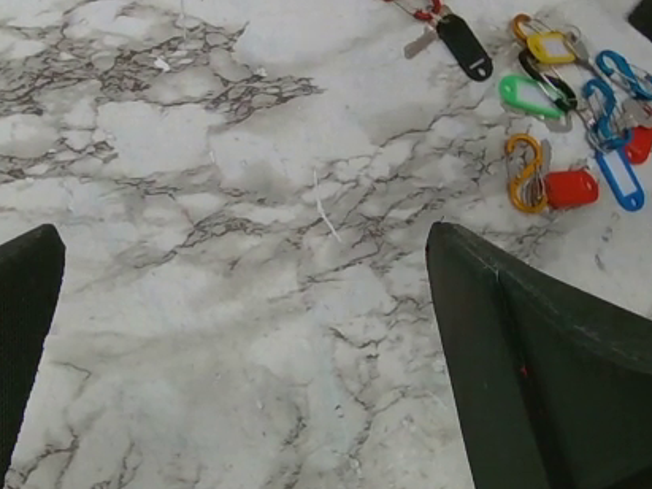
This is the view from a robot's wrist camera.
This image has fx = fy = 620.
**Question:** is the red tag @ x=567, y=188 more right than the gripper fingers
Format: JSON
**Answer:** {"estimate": true}

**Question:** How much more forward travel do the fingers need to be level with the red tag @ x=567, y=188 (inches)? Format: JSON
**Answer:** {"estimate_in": 5.7}

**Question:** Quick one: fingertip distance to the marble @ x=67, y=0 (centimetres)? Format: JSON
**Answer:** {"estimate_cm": 23.2}

